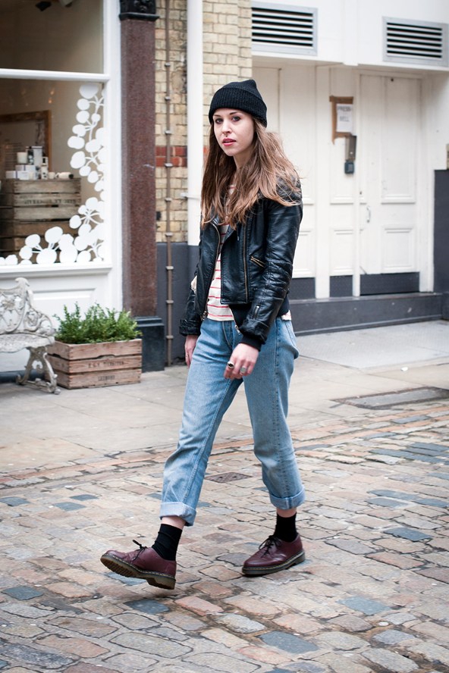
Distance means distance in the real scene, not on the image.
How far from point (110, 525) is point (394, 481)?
1705 mm

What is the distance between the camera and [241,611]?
423 cm

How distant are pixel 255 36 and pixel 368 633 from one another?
8.00 metres

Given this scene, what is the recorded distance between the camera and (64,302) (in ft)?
31.9

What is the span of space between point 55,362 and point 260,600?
519cm

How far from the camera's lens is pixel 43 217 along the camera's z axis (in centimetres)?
971

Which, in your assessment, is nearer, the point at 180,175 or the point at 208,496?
the point at 208,496

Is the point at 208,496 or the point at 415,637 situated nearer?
the point at 415,637

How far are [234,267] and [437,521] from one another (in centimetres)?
185

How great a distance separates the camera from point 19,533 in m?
5.22

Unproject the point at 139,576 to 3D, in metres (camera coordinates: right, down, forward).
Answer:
(-0.33, 0.94, 4.31)

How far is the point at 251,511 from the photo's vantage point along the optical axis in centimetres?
559

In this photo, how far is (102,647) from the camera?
3.88m

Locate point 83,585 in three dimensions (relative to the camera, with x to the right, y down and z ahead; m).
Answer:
(-0.58, 1.03, 4.55)

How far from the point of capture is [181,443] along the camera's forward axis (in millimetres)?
4406

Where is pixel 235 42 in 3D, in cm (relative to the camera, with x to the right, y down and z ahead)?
(10, -274, 1027)

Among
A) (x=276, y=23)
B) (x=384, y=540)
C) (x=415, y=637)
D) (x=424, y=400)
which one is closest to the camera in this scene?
(x=415, y=637)

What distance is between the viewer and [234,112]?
4402 millimetres

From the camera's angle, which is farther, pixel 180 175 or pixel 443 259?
pixel 443 259

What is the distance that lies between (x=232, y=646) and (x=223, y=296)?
4.44ft

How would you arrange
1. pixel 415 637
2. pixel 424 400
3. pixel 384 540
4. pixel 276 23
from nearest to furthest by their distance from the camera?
pixel 415 637
pixel 384 540
pixel 424 400
pixel 276 23

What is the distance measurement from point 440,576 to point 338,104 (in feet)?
27.1

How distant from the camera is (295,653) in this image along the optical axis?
3.83 m
